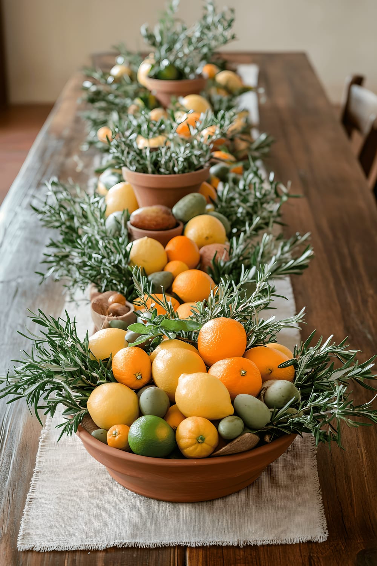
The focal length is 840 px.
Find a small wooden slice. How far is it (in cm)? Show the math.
Position in the image: (238, 445)
Opposite edges: (211, 456), (258, 436)
Span in the image = sqrt((258 - 211)^2 + (456 - 436)^2) = 51 px
Physical span: about 7.0 cm
Distance = focal length * physical span / span in the image = 840 * 7.0 / 51 = 115.3 cm
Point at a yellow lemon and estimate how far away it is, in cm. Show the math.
Position in the image: (203, 397)
Opposite edges: (177, 386), (234, 410)
Span in the image = sqrt((234 - 177)^2 + (410 - 386)^2) = 62 px
Physical span: about 8.7 cm
Distance = focal length * physical span / span in the image = 840 * 8.7 / 62 = 117.9 cm
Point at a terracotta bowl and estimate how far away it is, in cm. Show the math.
Position in the image: (184, 470)
Opposite edges: (87, 450), (280, 455)
Span in the image = sqrt((280 - 87)^2 + (455 - 450)^2) = 193 px
Physical span: about 27.3 cm
Distance = focal length * physical span / span in the image = 840 * 27.3 / 193 = 118.8 cm
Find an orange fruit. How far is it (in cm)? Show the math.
Position in the image: (238, 376)
Opposite edges: (213, 364), (261, 386)
Span in the image = sqrt((261 - 213)^2 + (386 - 364)^2) = 53 px
Physical span: about 7.8 cm
Distance = focal length * physical span / span in the image = 840 * 7.8 / 53 = 123.6 cm
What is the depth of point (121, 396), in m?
1.219
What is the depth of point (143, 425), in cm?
116.8
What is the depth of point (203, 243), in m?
1.628
